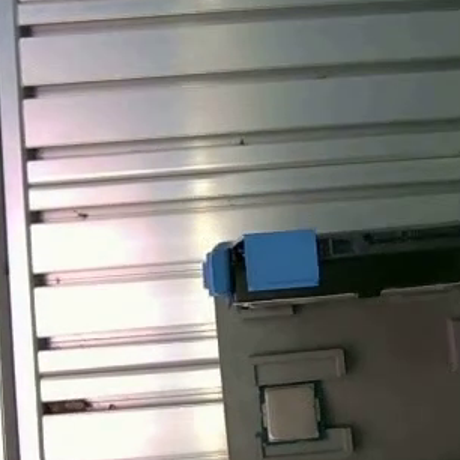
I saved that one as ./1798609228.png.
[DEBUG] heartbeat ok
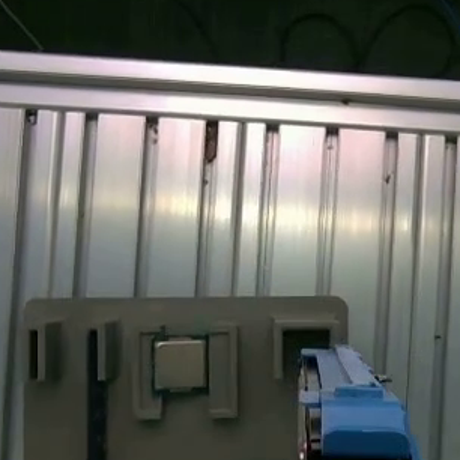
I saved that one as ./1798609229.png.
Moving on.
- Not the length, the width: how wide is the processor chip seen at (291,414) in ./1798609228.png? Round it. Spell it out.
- three centimetres
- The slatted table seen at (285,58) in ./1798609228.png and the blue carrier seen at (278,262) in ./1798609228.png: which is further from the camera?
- the slatted table
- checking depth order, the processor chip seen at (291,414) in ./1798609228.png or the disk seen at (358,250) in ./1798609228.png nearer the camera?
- the disk
